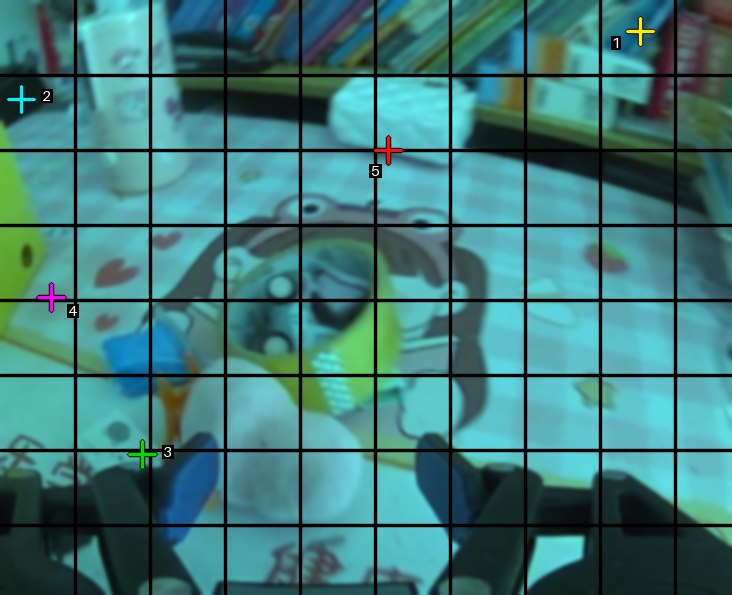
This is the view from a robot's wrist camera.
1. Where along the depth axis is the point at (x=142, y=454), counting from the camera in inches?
8.0 inches.
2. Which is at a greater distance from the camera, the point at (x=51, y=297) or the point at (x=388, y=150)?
I'd go with the point at (x=388, y=150).
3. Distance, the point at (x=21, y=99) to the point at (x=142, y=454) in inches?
27.4 inches
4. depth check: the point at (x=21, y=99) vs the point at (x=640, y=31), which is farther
The point at (x=21, y=99) lies farther out.
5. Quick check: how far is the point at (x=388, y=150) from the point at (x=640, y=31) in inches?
Around 12.2 inches, point to point.
